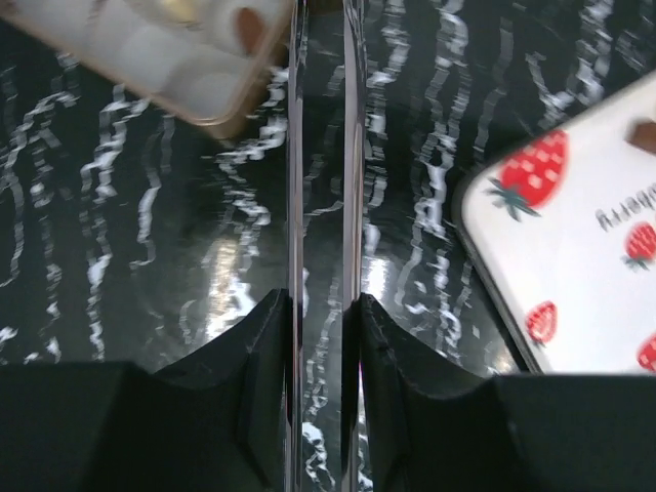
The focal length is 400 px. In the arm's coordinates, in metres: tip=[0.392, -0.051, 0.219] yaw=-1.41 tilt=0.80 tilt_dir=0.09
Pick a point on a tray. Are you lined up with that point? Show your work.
Tray: at (557, 219)
Spot straight below the gripper: (310, 255)
Error right in the image ≈ 0.225 m
Error up in the image ≈ 0.033 m
Image right, in the arm's axes = (cos(yaw), sin(yaw)) = (cos(-1.41), sin(-1.41)) = (0.160, -0.987)
Image up, in the arm's axes = (-sin(yaw), cos(yaw)) = (0.987, 0.160)
Move = error right × image right + error up × image up = 0.225 × (0.160, -0.987) + 0.033 × (0.987, 0.160) = (0.069, -0.217) m
Target = tip + move = (0.392, -0.051) + (0.069, -0.217) = (0.461, -0.268) m
Length of the move = √(0.069² + (-0.217)²) = 0.228 m
Lined up (within 0.02 m)? 0.228 ≥ 0.02, so no
